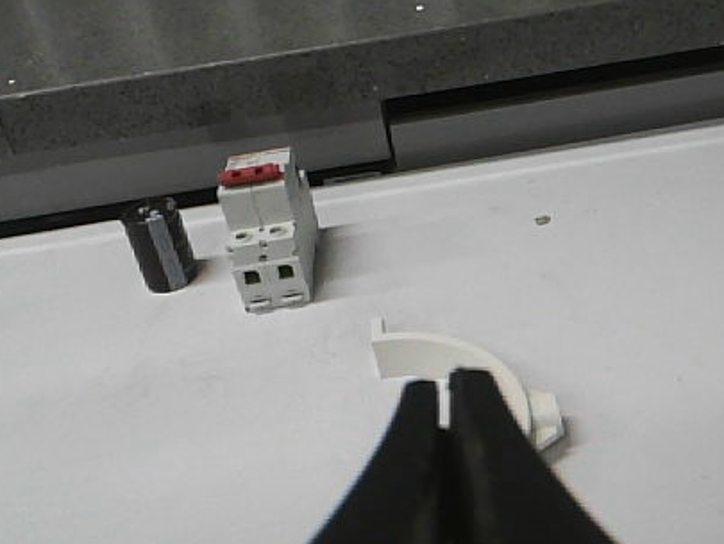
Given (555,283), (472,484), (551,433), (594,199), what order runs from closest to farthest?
1. (472,484)
2. (551,433)
3. (555,283)
4. (594,199)

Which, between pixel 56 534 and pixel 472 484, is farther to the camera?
pixel 56 534

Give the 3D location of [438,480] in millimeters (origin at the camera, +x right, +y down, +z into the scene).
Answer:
(8, 20, 87)

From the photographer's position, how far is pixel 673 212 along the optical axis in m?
0.475

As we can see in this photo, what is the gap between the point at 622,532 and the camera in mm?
310

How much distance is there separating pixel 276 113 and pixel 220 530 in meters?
0.278

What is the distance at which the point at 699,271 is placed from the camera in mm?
425

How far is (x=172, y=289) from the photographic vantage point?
507 millimetres

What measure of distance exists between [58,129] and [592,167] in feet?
1.090

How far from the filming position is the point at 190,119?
0.553 meters

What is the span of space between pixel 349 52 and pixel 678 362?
0.886ft

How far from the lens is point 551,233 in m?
0.480

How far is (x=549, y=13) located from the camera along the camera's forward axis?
0.509 metres

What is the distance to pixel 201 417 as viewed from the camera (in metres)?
0.412

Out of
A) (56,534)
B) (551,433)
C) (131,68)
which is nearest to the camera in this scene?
(551,433)

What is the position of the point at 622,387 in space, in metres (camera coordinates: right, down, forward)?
(0.110, 0.049, 0.369)

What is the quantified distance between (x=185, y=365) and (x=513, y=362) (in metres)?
0.162

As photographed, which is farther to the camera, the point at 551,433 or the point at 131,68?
the point at 131,68

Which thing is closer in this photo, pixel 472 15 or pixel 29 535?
pixel 29 535

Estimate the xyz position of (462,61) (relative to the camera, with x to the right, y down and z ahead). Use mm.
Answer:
(61, -128, 527)

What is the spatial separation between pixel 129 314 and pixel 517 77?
10.39 inches

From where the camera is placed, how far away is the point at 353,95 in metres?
0.541

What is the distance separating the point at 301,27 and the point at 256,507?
1.066 feet
